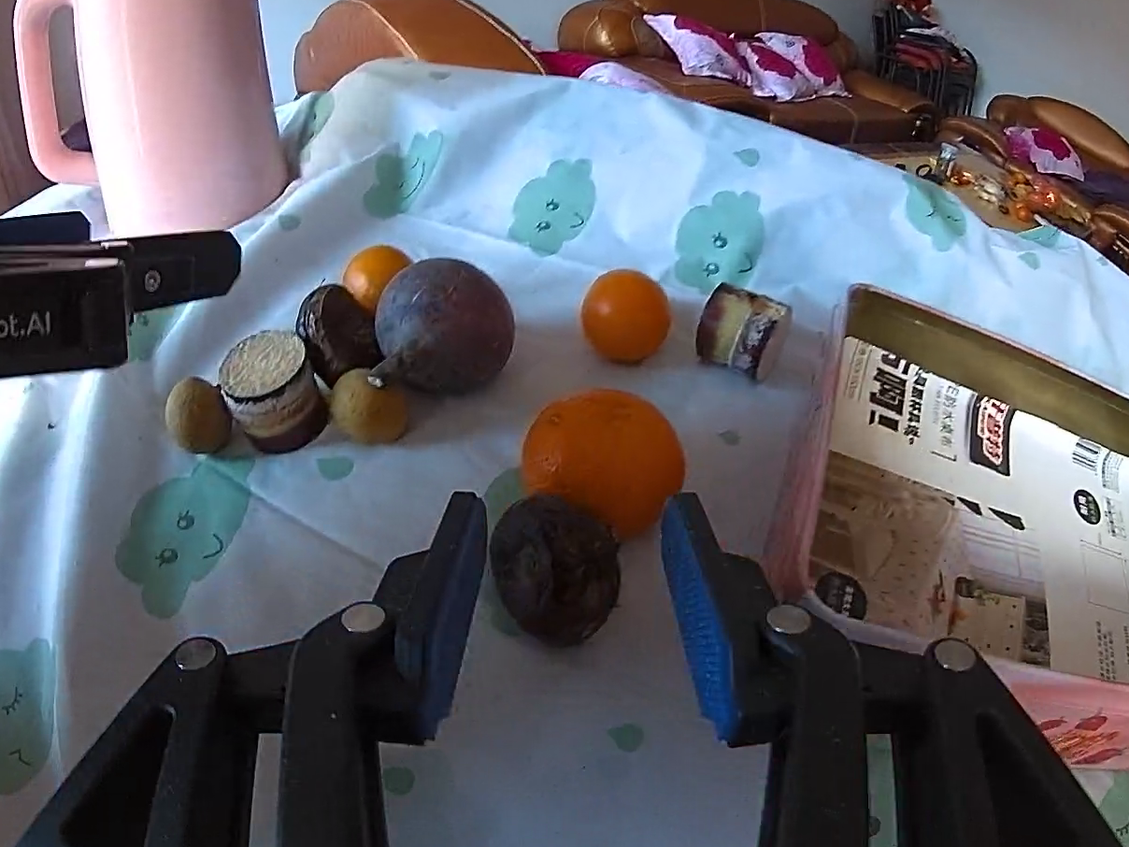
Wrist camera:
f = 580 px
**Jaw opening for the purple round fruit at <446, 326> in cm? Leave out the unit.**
5

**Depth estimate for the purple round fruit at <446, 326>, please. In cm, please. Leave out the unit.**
19

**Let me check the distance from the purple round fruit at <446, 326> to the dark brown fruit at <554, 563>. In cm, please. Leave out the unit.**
9

